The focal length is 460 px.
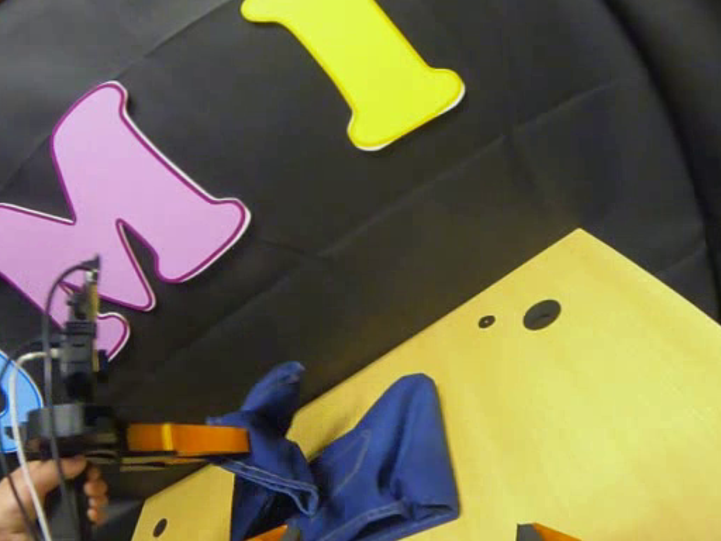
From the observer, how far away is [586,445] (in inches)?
14.05

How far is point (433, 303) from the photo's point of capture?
0.72 metres

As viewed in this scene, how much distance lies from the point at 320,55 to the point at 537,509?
2.056ft

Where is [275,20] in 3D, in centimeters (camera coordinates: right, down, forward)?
(-11.3, -36.8, 49.1)

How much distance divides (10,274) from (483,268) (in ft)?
2.50

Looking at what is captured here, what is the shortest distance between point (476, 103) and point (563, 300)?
1.094 feet

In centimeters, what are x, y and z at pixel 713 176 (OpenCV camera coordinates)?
(54.0, -19.5, 53.8)

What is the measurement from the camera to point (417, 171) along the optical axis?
2.032 ft

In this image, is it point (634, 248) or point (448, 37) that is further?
point (634, 248)

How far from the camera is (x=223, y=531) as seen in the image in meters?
0.61

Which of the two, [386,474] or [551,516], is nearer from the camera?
[551,516]

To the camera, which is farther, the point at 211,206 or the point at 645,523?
the point at 211,206

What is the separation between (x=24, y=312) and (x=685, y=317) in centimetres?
92.2

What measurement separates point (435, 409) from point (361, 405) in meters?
0.17

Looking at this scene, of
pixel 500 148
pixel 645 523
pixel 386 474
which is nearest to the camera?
pixel 645 523

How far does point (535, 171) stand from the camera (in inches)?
25.59

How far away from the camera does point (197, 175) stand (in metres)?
0.56

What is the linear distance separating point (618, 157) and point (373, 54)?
1.426 ft

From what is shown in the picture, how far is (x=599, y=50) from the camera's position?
554mm

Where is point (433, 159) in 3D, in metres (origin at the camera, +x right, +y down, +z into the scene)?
(0.099, -0.179, 0.615)

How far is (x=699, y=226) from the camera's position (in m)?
0.69

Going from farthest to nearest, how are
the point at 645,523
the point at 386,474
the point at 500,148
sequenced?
the point at 500,148 → the point at 386,474 → the point at 645,523

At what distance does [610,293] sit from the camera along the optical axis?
0.51 meters
